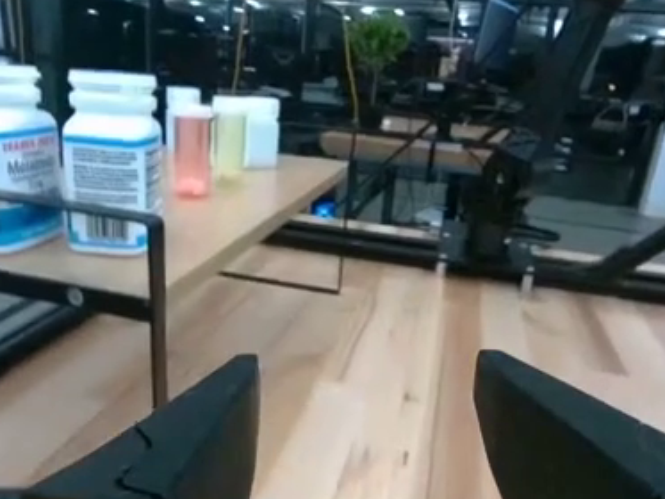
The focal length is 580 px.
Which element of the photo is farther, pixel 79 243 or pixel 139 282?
pixel 79 243

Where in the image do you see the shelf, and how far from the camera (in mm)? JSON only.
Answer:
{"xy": [257, 204], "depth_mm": 401}

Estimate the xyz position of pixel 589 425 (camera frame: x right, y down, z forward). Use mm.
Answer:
(33, 22, 73)

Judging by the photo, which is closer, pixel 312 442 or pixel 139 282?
pixel 139 282

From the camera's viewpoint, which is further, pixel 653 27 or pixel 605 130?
pixel 653 27

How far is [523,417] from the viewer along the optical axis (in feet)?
0.28

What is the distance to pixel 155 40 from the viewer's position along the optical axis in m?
3.03

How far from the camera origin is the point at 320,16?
9.735ft

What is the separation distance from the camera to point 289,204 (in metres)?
0.42

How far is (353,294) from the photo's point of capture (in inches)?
25.76

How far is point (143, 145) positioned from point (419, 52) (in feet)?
7.17

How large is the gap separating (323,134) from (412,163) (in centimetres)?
35.5

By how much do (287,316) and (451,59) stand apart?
194.4 centimetres

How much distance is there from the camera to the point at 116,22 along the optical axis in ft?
10.09

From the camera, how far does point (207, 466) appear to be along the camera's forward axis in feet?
0.23

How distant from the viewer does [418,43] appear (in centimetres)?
232.4

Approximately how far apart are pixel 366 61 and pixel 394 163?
1.372 feet

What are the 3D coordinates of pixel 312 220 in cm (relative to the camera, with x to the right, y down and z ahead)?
(-3.0, -4.2, 85.5)
